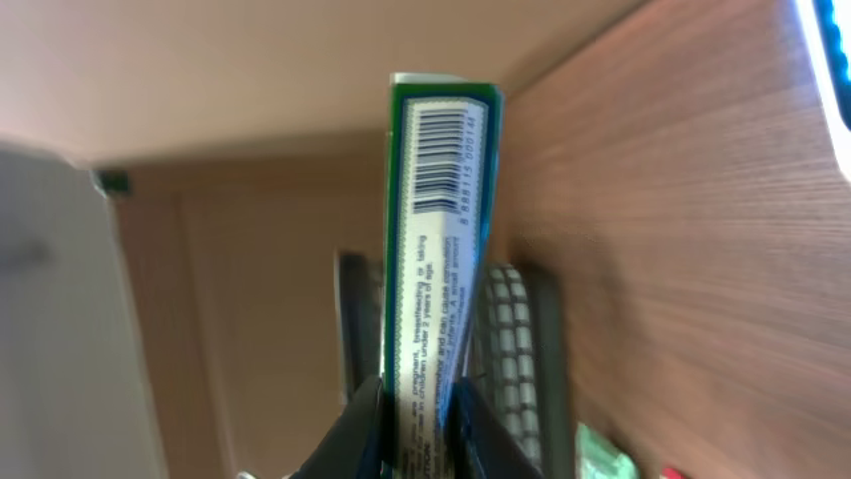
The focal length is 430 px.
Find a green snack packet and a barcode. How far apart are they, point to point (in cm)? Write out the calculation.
Green snack packet: pixel (592, 447), depth ≈ 43.7 cm
Barcode: pixel (442, 121), depth ≈ 7.7 cm
Difference across the image ≈ 29.0 cm
Depth difference = 43.7 - 7.7 = 36.0 cm
Total distance = √(difference across the image² + depth difference²) = √(29.0² + 36.0²) = 46.2 cm
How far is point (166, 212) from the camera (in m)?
0.862
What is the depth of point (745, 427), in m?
0.277
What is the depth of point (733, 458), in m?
0.289
